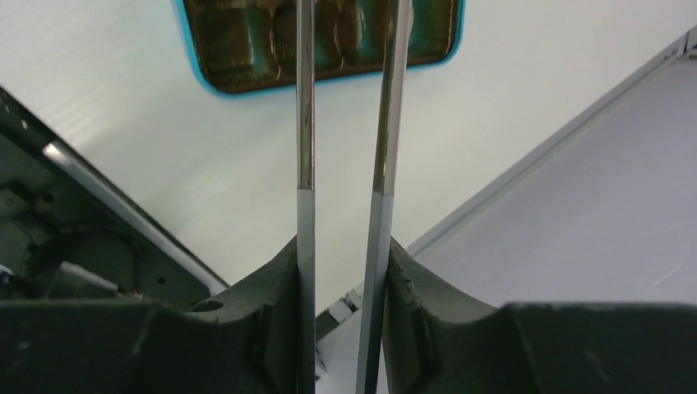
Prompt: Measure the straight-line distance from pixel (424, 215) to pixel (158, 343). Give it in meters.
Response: 0.384 meters

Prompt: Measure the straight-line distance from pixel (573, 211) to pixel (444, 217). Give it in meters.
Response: 0.184 meters

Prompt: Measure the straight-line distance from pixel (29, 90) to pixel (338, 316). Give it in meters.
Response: 0.369 meters

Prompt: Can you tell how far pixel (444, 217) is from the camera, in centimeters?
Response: 42.2 centimeters

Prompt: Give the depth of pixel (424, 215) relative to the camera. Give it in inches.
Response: 15.9 inches

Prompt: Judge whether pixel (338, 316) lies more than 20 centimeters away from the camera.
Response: yes

